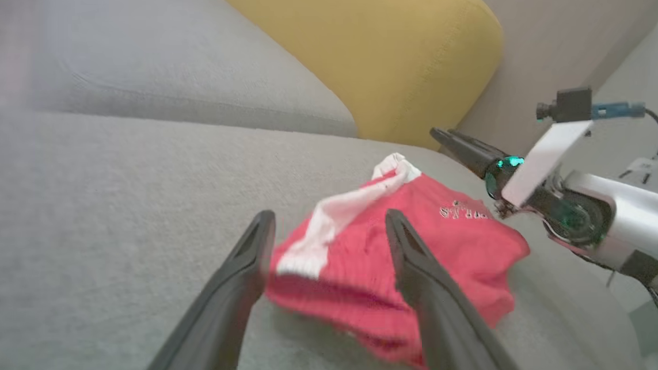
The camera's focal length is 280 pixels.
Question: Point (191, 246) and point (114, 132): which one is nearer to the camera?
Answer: Point (191, 246)

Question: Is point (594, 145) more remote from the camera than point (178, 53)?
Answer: Yes

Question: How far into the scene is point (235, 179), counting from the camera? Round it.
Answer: ~0.24 m

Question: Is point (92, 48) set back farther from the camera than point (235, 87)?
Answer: No

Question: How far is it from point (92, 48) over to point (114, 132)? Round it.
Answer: ~0.26 m

